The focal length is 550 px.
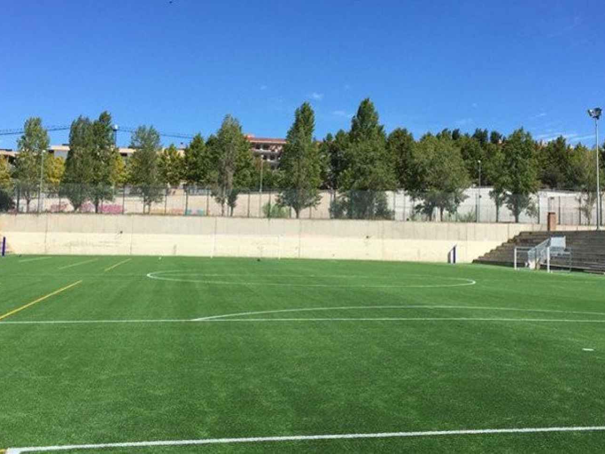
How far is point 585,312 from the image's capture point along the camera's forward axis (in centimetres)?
1224

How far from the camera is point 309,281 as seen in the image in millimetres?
19704

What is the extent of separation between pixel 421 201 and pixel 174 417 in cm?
4503

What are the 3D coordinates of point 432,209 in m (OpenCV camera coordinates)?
(11.42, -1.51, 47.75)

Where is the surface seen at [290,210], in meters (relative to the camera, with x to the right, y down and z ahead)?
(-0.98, -1.44, 47.14)

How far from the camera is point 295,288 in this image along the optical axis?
16998mm

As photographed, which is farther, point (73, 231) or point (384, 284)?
point (73, 231)

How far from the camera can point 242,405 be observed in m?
5.21

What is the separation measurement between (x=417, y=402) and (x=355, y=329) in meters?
4.24

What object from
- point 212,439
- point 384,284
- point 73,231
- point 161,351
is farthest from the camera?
point 73,231

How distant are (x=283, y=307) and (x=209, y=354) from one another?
4982 millimetres

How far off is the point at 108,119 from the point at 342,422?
3024 inches

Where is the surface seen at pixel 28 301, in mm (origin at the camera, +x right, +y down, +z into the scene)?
(-6316, 1715, 12833)

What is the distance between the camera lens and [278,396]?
217 inches

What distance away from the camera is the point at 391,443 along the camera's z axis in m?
4.27

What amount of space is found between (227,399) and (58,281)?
48.2ft

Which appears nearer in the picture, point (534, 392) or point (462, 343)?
point (534, 392)

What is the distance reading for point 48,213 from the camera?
43.9 m

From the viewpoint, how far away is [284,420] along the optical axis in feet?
15.7

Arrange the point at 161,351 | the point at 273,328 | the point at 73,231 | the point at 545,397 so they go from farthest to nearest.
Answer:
the point at 73,231
the point at 273,328
the point at 161,351
the point at 545,397

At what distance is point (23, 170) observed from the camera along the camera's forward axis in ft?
235

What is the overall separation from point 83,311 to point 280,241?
1353 inches

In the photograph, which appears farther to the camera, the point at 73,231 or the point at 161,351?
the point at 73,231
